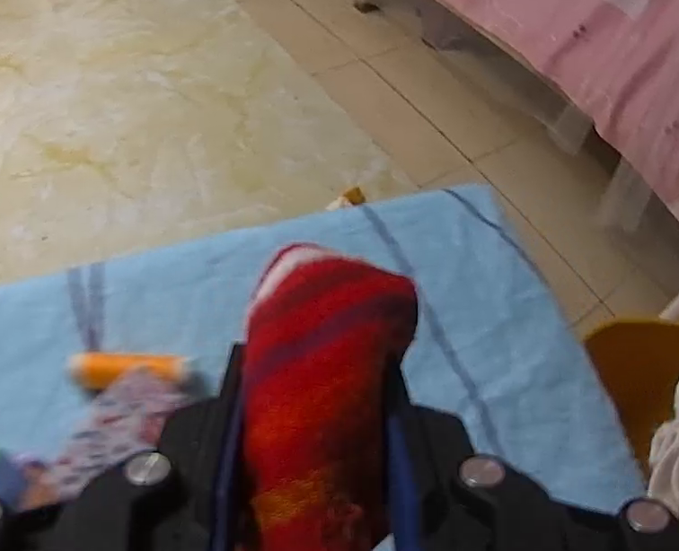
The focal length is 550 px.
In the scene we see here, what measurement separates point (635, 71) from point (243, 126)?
1003 mm

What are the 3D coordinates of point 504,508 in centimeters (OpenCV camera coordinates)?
(2.3, 3.3, 7.1)

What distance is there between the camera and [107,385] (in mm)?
232

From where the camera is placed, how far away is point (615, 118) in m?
1.174

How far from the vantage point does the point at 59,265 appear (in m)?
1.118

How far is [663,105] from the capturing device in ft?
3.498

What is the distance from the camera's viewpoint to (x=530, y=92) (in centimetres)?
154.7

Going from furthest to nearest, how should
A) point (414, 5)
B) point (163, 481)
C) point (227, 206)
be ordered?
point (414, 5), point (227, 206), point (163, 481)

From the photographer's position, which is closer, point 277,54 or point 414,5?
point 277,54

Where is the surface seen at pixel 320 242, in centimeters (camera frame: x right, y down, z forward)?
(-1.0, -1.8, 29.8)

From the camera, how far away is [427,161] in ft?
4.664

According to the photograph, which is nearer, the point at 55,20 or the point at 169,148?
the point at 169,148

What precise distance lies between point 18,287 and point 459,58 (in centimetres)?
167.4

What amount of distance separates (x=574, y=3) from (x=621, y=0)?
0.129 metres

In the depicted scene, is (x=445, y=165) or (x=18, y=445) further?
(x=445, y=165)

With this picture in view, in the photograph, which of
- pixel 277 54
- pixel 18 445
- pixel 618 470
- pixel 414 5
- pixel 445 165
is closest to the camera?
pixel 18 445

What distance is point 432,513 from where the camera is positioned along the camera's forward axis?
0.236 ft

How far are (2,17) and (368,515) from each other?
220.6 centimetres

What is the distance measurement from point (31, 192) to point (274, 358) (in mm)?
1363

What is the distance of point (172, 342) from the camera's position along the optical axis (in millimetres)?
257

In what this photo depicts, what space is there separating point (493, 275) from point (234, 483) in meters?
0.244

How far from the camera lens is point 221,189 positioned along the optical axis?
4.219 ft

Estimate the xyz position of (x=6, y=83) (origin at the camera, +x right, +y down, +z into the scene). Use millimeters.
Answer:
(-1031, -584, 1418)
